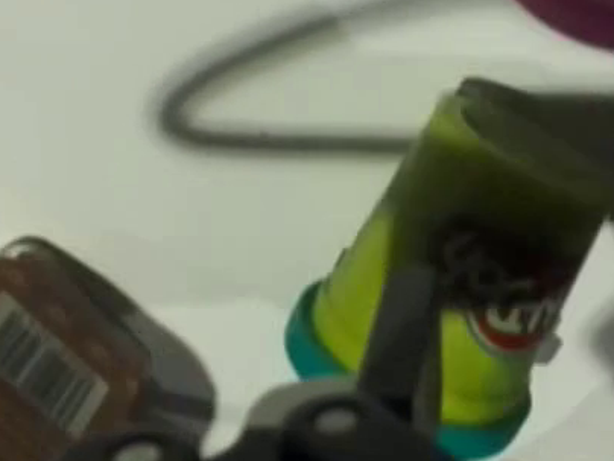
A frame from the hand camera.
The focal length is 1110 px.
### Camera-to-point at x=43, y=241 range?
0.262 m

### If I'm looking through this camera, how far away is the point at x=423, y=460?
0.110 m

### depth of the point at x=212, y=323
0.264 m

### Compared with the point at x=567, y=343, is the point at x=461, y=337 farther from the camera?
no

### What is the distance between the camera and the point at x=386, y=356?
0.133 m

### Give the depth of the point at x=236, y=57 relative to the camera.
0.230 m

